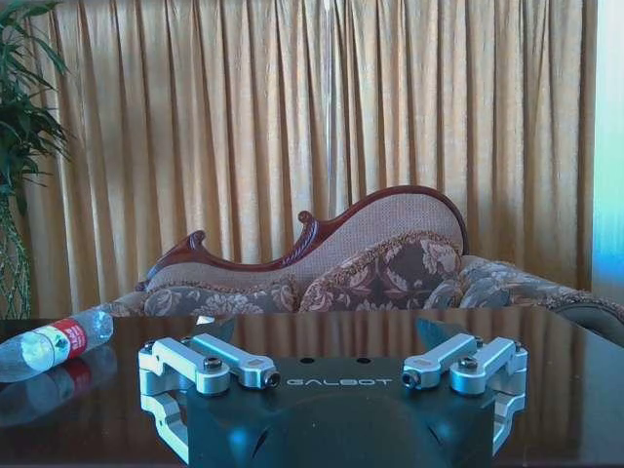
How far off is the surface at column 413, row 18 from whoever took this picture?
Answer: roughly 236.8 centimetres
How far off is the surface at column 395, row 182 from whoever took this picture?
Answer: roughly 246.1 centimetres
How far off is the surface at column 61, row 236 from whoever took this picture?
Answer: roughly 253.9 centimetres
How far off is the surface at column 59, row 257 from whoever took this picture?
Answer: roughly 254.7 centimetres
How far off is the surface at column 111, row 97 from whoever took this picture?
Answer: roughly 244.4 centimetres
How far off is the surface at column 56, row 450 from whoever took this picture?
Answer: roughly 37.8 centimetres
